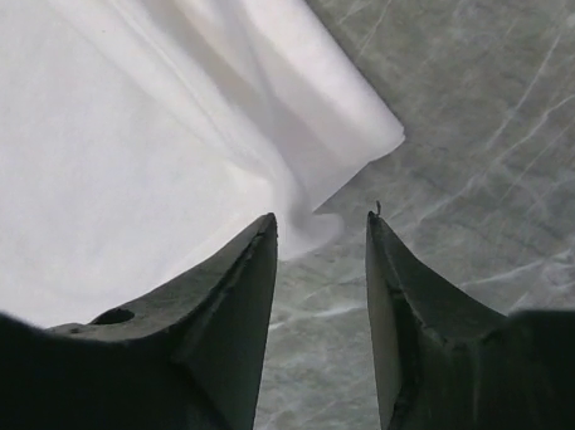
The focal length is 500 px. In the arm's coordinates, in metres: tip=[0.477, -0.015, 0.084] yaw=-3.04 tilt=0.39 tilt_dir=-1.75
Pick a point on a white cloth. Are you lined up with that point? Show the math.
White cloth: pixel (139, 92)
Where the gripper would land: (307, 130)
Gap right in the picture ≈ -0.066 m
Gap up in the picture ≈ 0.020 m
Picture right, in the arm's axes = (cos(yaw), sin(yaw)) = (cos(-3.04), sin(-3.04)) = (-0.995, -0.101)
Picture up, in the arm's axes = (-sin(yaw), cos(yaw)) = (0.101, -0.995)
Move = gap right * picture right + gap up * picture up = -0.066 * (-0.995, -0.101) + 0.020 * (0.101, -0.995) = (0.068, -0.013) m
New position = tip + move = (0.477, -0.015) + (0.068, -0.013) = (0.545, -0.028) m
Distance to move = sqrt(0.068^2 + (-0.013)^2) = 0.069 m
Lined up (within 0.02 m)? 0.069 >= 0.02, so no
